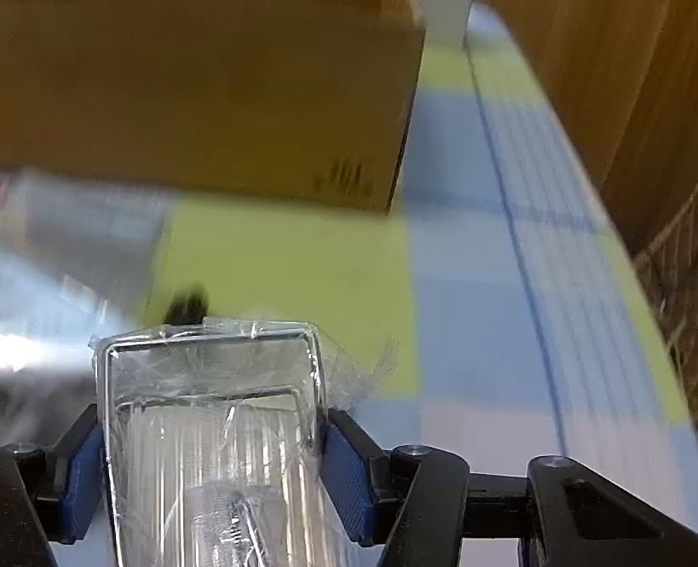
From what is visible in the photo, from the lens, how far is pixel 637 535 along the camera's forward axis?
0.076 m

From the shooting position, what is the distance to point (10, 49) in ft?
1.058

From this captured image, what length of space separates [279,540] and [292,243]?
27.3cm

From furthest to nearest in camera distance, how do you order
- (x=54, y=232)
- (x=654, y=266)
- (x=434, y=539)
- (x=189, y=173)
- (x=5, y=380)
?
(x=654, y=266)
(x=189, y=173)
(x=54, y=232)
(x=5, y=380)
(x=434, y=539)

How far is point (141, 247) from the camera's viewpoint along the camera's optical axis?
29.5cm

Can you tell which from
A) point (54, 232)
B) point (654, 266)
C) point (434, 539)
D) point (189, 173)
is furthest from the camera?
point (654, 266)

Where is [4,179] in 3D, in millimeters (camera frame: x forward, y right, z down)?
(380, -228, -71)

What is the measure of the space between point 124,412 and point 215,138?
0.279 meters

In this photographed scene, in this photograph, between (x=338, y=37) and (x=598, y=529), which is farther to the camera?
(x=338, y=37)

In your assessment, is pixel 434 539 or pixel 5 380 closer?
pixel 434 539

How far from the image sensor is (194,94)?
347mm

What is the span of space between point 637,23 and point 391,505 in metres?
0.977

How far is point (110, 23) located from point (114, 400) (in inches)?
10.79

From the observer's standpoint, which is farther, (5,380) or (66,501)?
(5,380)

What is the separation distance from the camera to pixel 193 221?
37.8 centimetres

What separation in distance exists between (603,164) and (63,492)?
1.091 meters

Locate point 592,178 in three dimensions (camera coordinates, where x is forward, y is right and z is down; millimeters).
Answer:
(1048, 430, -175)

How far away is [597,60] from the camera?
0.895 meters

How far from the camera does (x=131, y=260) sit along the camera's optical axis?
0.950 feet

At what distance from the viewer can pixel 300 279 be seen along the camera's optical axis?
357mm

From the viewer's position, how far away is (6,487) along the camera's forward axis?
0.073 meters

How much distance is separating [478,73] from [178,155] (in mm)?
345

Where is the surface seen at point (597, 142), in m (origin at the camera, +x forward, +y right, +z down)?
(1.002, 0.425, -0.227)
